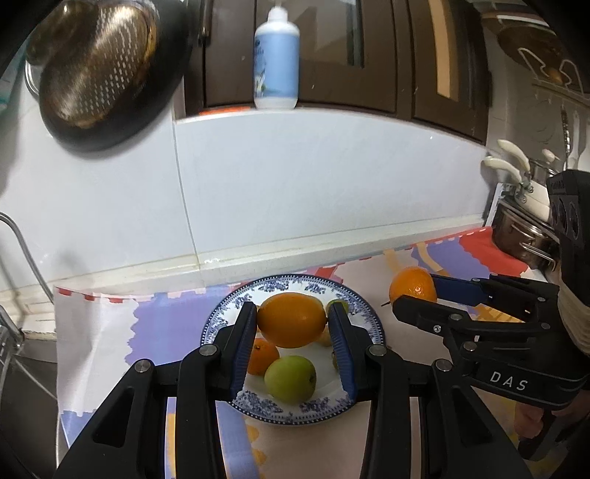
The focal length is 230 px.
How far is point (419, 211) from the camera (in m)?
0.39
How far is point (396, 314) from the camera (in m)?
0.13
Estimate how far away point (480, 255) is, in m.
0.40
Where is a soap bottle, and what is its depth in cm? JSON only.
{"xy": [281, 55], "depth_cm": 20.1}
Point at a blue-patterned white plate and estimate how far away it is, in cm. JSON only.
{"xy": [328, 401], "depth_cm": 18.1}
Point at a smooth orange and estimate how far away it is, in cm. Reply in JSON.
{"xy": [291, 320], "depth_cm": 11.0}
